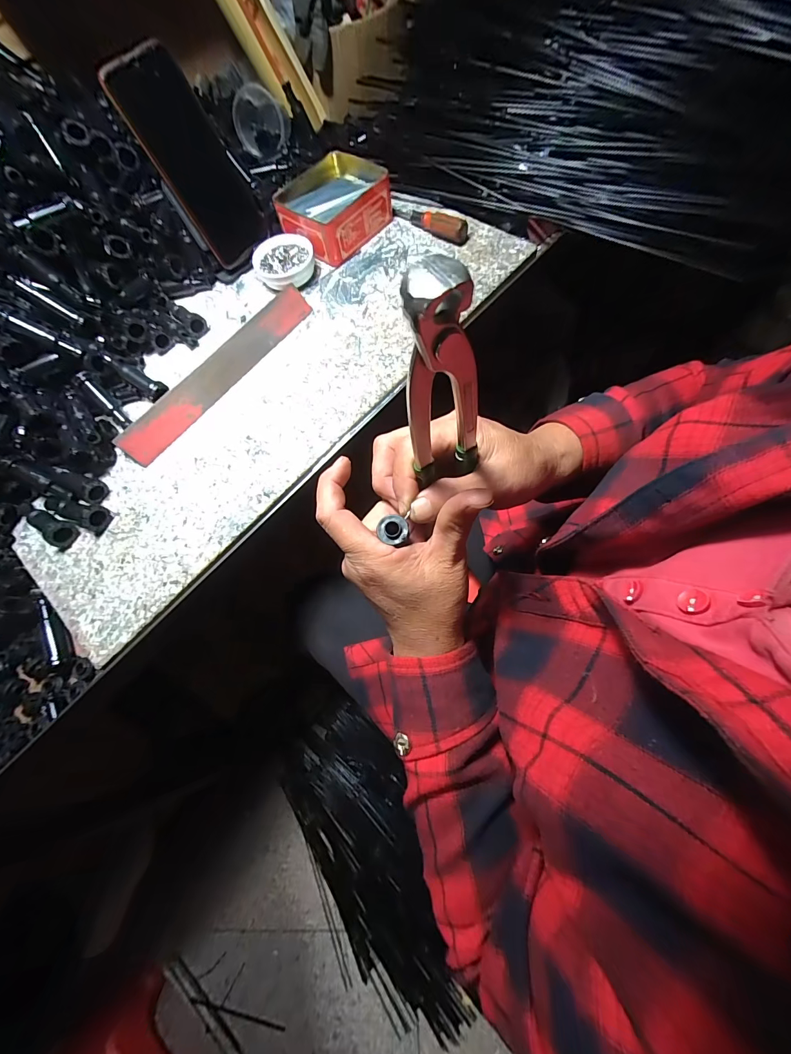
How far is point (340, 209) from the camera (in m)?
0.443
